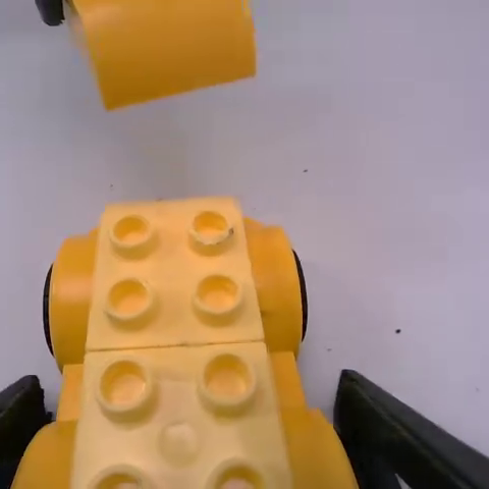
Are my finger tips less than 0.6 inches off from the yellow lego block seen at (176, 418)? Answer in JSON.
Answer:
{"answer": false}
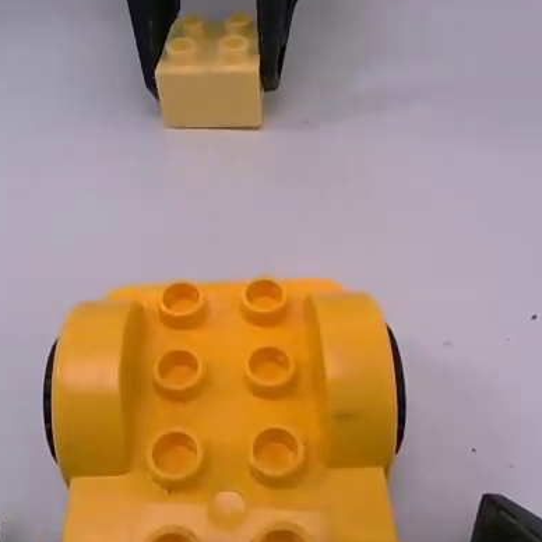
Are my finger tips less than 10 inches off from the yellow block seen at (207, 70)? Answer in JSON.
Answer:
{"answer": true}
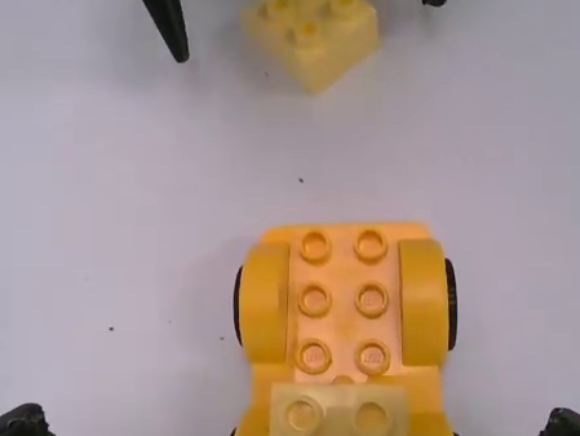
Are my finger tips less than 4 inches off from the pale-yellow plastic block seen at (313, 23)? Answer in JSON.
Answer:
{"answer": false}
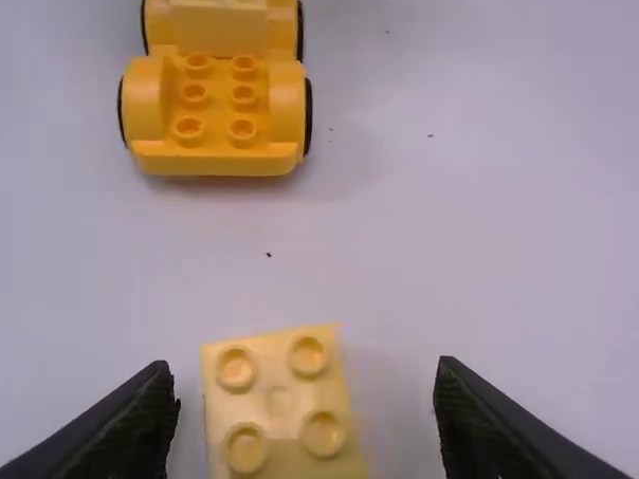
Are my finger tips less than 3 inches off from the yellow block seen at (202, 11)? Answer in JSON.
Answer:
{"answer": false}
